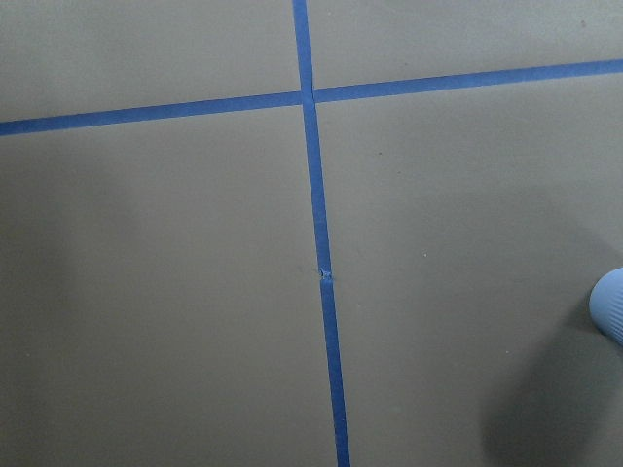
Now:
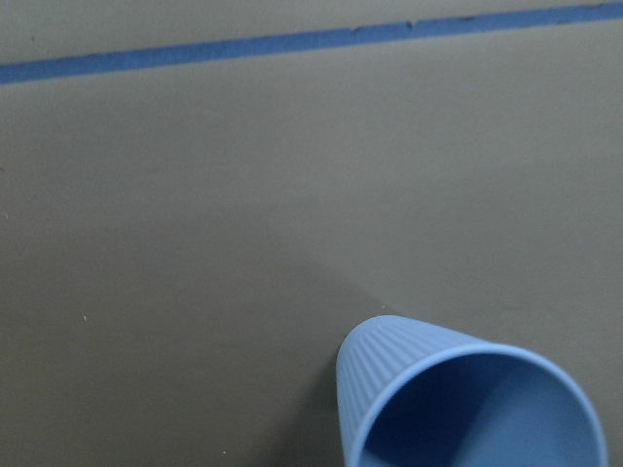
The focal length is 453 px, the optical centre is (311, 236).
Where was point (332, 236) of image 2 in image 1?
[595, 210]
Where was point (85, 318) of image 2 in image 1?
[424, 255]
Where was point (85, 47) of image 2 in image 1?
[439, 70]
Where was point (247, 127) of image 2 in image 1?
[544, 130]
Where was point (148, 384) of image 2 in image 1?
[461, 301]
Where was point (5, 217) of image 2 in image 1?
[379, 185]
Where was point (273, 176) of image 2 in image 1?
[558, 165]
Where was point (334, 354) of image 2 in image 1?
[588, 291]
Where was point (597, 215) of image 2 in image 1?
out of view
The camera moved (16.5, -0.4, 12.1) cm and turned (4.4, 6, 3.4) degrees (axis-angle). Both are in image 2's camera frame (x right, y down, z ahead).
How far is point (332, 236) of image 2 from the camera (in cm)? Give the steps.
Match in image 1: (595, 210)
Lens distortion: small
Without the rotation = (595, 210) rotated by (-4.4, -6, -3.4) degrees = (531, 231)
Disparity in x = 531 - 332 = 199 px
Pixels from centre = 531 - 311 = 220 px
Depth = (focal length × move right - pixels from centre × move ahead) / disparity = (453 × 16.5 - 220 × 12.1) / 199 = (7474.5 - 2662) / 199 = 4812.5 / 199 = 24.2 cm
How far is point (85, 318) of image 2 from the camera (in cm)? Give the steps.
Match in image 1: (424, 255)
Lens distortion: small
Without the rotation = (424, 255) rotated by (-4.4, -6, -3.4) degrees = (377, 284)
Disparity in x = 377 - 85 = 292 px
Pixels from centre = 377 - 311 = 66 px
Depth = (focal length × move right - pixels from centre × move ahead) / disparity = (453 × 16.5 - 66 × 12.1) / 292 = (7474.5 - 798.6) / 292 = 6675.9 / 292 = 22.9 cm
